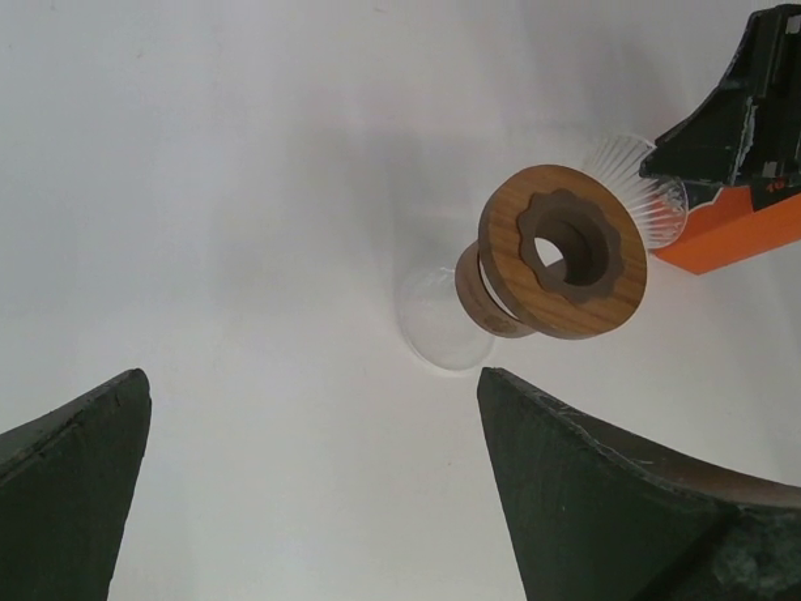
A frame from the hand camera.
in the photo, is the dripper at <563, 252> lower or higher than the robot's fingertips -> higher
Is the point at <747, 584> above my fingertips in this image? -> no
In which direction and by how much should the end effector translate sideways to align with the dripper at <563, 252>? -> right by 14.2 cm
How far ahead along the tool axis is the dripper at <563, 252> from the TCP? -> 15.1 cm
